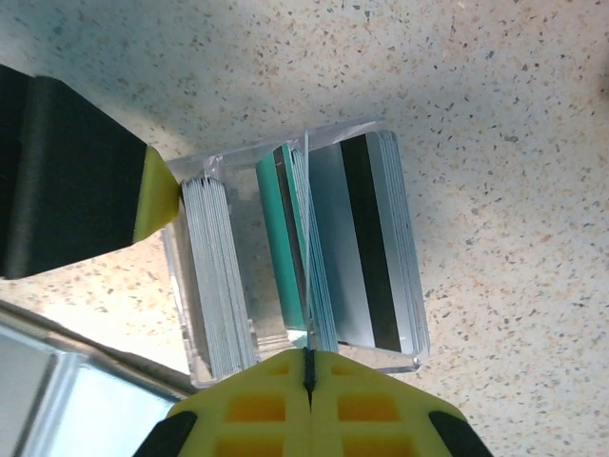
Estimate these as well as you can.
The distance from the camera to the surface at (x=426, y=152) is 0.205 metres.
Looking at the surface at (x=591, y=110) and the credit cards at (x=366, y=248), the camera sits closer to the credit cards at (x=366, y=248).
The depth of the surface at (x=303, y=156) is 0.142 metres.
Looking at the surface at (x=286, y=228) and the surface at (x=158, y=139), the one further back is the surface at (x=158, y=139).
